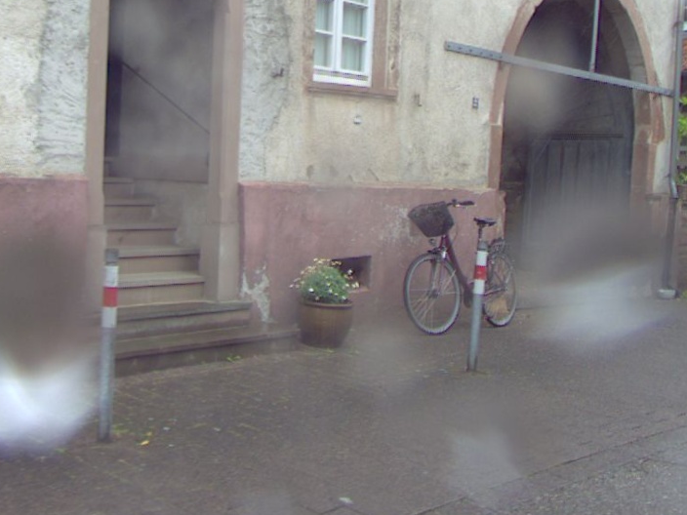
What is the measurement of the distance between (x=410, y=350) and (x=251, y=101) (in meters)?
2.22

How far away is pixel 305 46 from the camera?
8037 millimetres

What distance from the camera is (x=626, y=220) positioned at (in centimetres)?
1354

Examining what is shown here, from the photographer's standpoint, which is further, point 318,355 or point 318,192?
point 318,192

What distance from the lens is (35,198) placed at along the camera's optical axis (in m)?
5.90

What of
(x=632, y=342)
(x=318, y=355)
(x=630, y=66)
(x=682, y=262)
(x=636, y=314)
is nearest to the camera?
(x=318, y=355)

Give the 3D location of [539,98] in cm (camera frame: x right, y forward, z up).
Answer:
(270, 1424, 219)

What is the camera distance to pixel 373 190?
878 centimetres

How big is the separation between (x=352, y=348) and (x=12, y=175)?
328cm

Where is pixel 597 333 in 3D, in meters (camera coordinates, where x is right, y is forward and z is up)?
(2.22, 9.25, -0.64)

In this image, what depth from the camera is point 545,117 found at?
558 inches

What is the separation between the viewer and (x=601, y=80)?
13.7m

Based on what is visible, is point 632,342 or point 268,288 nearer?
point 268,288

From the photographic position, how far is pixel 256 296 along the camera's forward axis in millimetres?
7723

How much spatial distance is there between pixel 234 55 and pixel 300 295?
75.0 inches

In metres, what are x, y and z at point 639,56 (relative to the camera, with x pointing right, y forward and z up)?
(3.74, 13.18, 2.53)

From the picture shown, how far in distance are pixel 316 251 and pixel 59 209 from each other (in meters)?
2.66

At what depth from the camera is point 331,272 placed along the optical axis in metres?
7.78

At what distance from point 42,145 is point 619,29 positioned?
9.06 meters

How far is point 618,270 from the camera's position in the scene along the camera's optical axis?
1342 cm

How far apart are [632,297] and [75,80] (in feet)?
27.2

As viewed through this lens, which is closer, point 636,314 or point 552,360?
point 552,360

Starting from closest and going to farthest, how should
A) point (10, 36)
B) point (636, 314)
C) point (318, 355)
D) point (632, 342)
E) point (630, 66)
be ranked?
point (10, 36) → point (318, 355) → point (632, 342) → point (636, 314) → point (630, 66)
